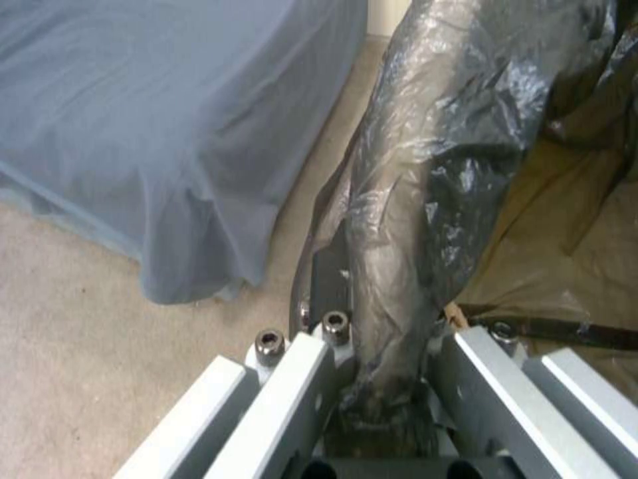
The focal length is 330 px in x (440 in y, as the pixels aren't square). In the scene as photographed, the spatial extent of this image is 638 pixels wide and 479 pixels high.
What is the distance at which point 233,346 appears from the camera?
54.3 centimetres

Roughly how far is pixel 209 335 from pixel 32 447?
279mm

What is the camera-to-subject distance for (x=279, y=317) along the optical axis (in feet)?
1.85

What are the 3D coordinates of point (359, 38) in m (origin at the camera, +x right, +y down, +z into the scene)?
(0.096, -0.364, 0.766)

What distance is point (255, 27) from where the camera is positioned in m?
0.46

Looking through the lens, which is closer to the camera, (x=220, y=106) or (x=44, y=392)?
(x=220, y=106)

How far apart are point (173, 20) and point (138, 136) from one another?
0.21m

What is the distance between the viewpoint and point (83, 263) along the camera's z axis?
2.206 ft

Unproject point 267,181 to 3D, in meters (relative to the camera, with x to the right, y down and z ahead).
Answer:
(-0.076, -0.070, 0.483)

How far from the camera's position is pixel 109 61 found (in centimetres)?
43.5

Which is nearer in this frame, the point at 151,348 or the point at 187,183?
the point at 187,183

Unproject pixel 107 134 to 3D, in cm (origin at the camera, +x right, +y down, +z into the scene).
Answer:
(-23.6, -9.2, 36.2)

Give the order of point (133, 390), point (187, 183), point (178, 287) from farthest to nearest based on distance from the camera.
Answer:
point (133, 390), point (178, 287), point (187, 183)

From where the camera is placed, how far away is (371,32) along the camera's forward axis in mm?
991

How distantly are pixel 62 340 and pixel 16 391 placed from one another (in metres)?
0.08

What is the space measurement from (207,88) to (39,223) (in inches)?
24.74

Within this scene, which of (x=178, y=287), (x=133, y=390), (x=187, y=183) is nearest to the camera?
(x=187, y=183)

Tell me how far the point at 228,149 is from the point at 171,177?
72 mm

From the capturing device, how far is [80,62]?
437 mm

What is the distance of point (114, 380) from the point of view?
1.758 feet

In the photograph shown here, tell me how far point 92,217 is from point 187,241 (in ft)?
0.46

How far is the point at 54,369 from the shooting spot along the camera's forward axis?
1.825 ft

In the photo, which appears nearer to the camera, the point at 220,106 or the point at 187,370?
the point at 220,106
